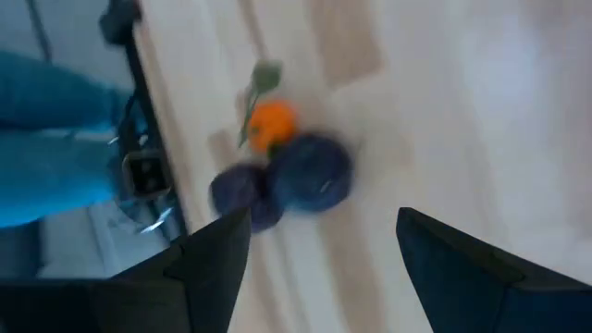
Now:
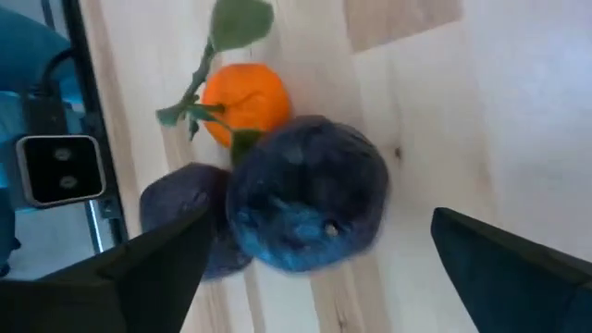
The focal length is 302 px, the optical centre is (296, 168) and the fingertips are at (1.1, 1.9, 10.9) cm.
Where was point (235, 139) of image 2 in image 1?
[268, 145]
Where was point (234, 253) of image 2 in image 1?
[270, 213]
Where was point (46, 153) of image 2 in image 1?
[138, 166]
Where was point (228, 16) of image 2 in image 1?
[259, 81]
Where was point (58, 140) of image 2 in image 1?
[144, 159]
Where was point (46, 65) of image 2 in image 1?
[125, 108]
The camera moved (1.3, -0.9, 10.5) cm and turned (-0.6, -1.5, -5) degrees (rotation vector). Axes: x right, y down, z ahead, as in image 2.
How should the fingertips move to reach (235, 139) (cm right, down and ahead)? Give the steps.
Same point in image 1: (268, 145)
Lens distortion: small
With the camera's turn undone = (268, 145) rotated by (0.6, 1.5, 5) degrees = (278, 140)
Disparity in x = 278 − 235 = 43 px
Pixels from centre = 278 − 296 = -18 px
Depth = (focal length × move right − pixels from centre × move ahead) / disparity = (302 × 1.3 − (-18) × 10.5) / 43 = (392.6 − (-189)) / 43 = 581.6 / 43 = 13.5 cm
Right of the camera = (x − centre x) × depth / focal length = (235 − 296) × 13.5 / 302 = -2.7 cm
Down from the camera = (y − centre y) × depth / focal length = (139 − 168) × 13.5 / 302 = -1.3 cm
Offset = (right, down, depth) − fingertips = (-2.7, -1.3, 13.5) − (1.1, 1.9, 10.9) = (-3.8, -3.2, 2.6) cm
Between the fingers? no
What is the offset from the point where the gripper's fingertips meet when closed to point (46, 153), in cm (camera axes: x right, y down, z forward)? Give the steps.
Same point in image 1: (138, 166)
Lens distortion: small
With the camera's turn undone = (138, 166) rotated by (0.6, 1.5, 5) degrees = (149, 150)
Disparity in x = 149 − 46 = 103 px
Pixels from centre = 149 − 296 = -147 px
Depth = (focal length × move right − pixels from centre × move ahead) / disparity = (302 × 1.3 − (-147) × 10.5) / 103 = (392.6 − (-1543.5)) / 103 = 1936.1 / 103 = 18.8 cm
Right of the camera ≈ -15.8 cm
Down from the camera ≈ -0.9 cm
Offset = (right, down, depth) − fingertips = (-15.8, -0.9, 18.8) − (1.1, 1.9, 10.9) = (-16.9, -2.8, 7.9) cm
Between the fingers? no
